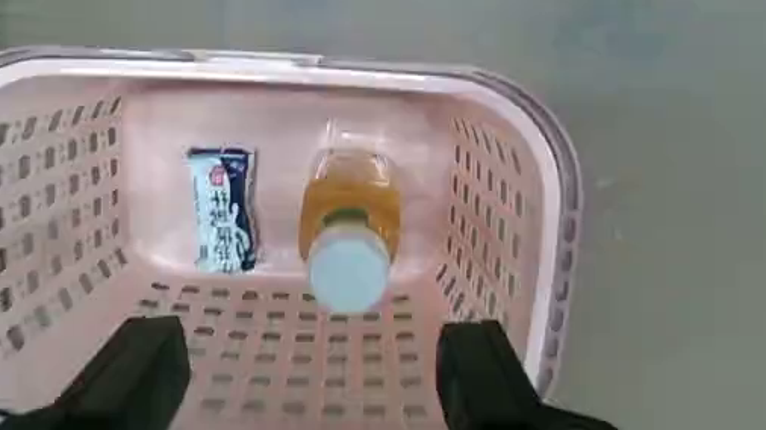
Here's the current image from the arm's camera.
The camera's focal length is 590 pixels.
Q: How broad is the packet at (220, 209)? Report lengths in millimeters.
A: Something like 40 millimeters.
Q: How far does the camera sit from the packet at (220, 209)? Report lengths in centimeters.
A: I'd say 41.5 centimeters.
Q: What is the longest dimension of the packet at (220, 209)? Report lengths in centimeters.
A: It's about 8.9 centimeters long.
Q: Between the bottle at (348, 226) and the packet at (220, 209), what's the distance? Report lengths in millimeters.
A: Best guess: 157 millimeters.
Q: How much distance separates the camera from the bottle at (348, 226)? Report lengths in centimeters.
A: Its depth is about 28.8 centimeters.
